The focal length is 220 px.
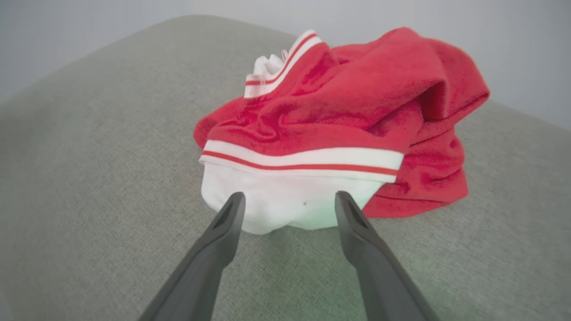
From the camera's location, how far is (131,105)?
271 mm

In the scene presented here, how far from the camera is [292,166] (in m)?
0.136

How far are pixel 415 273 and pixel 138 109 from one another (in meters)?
0.321

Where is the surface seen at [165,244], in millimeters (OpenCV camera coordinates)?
(-93, 66, 171)

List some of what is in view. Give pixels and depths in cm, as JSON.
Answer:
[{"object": "garment", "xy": [339, 111], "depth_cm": 12.9}]

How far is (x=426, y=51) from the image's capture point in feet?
0.382

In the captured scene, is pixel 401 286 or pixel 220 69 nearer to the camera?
pixel 401 286

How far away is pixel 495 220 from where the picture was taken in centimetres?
15.9

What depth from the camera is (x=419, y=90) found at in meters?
0.114

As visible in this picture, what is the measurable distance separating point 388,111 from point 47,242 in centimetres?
29.5

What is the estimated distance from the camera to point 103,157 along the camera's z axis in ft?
0.743

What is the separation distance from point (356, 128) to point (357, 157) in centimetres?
1.9

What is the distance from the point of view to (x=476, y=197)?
0.559 feet

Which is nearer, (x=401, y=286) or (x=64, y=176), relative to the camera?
(x=401, y=286)

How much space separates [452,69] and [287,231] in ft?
0.498

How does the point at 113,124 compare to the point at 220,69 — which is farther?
the point at 220,69

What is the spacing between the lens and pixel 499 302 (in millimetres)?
130

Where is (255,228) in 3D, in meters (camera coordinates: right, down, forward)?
(-0.019, 0.046, 0.148)
